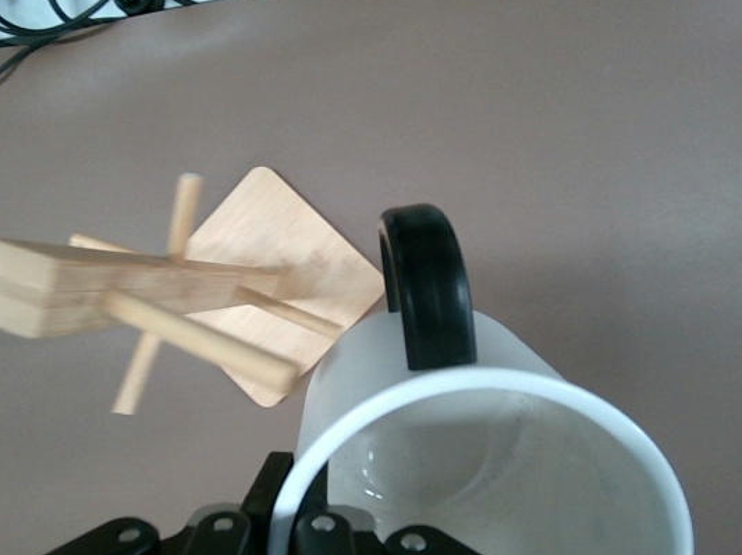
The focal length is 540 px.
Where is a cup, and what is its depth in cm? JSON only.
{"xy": [440, 424], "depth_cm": 20.5}
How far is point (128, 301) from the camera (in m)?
0.189
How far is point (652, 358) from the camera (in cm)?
45.8
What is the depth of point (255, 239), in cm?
48.2
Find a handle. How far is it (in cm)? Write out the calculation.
Position in the image: (425, 274)
Edge pixels: (416, 204), (437, 366)
Size in pixels = sqrt((437 - 416)**2 + (366 - 204)**2) = 163 px
Actual size ~ 4.0 cm
Distance = focal length * actual size / size in pixels = 540 * 4.0 / 163 = 13.3 cm
